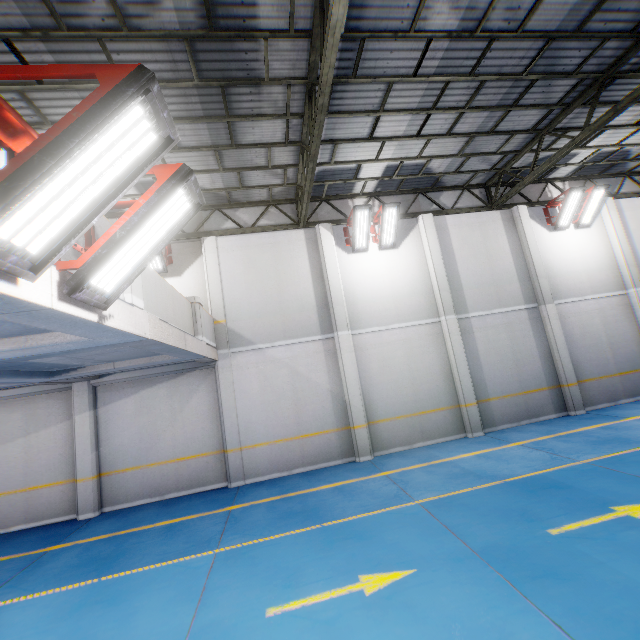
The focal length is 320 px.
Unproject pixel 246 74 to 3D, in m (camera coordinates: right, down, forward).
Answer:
(-1.52, -5.09, 6.64)

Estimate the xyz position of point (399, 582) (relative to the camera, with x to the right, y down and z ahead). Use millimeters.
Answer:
(1068, 3528, 4301)

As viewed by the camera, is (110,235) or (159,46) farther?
(159,46)

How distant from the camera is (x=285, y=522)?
21.8 ft

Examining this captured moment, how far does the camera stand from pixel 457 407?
10.9m

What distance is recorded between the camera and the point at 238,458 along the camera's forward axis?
31.9 feet

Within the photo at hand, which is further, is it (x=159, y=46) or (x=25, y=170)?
(x=159, y=46)

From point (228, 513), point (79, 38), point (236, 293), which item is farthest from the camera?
point (236, 293)

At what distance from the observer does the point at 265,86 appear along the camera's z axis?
22.9ft

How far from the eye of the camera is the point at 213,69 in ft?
21.1

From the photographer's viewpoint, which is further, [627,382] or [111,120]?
[627,382]

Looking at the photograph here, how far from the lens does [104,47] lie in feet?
18.5

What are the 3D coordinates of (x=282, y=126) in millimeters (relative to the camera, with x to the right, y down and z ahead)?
(-957, -4937, 8164)

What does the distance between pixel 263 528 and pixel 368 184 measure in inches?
423

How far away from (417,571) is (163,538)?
541cm

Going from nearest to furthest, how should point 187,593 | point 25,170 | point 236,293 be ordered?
1. point 25,170
2. point 187,593
3. point 236,293

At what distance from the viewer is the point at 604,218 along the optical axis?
42.9ft

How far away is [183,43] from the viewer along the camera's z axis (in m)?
5.85

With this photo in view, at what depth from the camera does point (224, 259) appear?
1080cm

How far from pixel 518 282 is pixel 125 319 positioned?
1293 centimetres

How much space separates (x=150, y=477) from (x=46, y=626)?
5040mm

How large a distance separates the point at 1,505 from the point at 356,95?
14.4 metres

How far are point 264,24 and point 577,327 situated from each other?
44.9 feet
